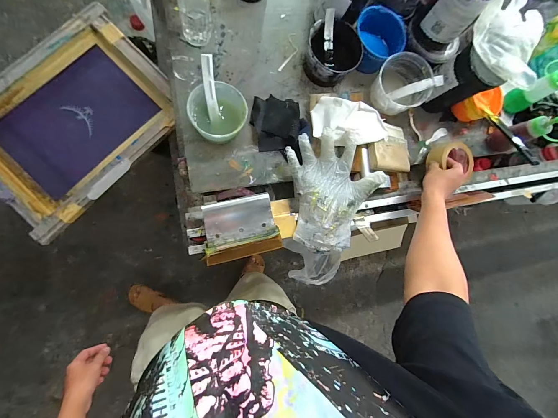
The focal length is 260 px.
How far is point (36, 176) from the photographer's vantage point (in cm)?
65.3

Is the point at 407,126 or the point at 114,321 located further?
the point at 114,321

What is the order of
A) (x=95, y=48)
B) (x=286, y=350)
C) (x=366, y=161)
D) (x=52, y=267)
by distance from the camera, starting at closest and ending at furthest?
(x=286, y=350)
(x=366, y=161)
(x=95, y=48)
(x=52, y=267)

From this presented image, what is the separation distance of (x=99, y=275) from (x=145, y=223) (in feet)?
1.065

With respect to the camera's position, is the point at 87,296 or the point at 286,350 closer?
the point at 286,350

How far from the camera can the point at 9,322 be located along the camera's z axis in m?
1.234

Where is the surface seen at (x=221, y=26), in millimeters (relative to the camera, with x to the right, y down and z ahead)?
(-137, -435, 622)

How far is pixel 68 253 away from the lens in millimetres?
1251

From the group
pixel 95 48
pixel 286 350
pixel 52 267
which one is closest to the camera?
pixel 286 350

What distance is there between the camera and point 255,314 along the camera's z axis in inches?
16.30

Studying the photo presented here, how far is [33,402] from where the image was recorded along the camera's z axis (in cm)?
122.9

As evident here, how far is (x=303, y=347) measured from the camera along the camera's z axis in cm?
32.9

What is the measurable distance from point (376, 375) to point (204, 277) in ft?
3.691

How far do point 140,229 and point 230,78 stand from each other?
1.042m

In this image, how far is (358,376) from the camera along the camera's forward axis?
0.272 meters

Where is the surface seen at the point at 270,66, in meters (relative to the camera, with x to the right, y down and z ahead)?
(-0.021, -0.351, 0.639)

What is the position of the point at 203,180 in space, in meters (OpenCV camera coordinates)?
(-0.165, -0.063, 0.570)

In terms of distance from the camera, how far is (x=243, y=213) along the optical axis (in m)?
0.532

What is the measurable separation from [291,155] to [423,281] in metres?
0.342

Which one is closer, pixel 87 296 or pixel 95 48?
pixel 95 48

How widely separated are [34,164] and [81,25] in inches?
14.73

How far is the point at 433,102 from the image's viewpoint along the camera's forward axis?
68.8cm

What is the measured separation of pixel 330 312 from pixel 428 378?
4.382 feet
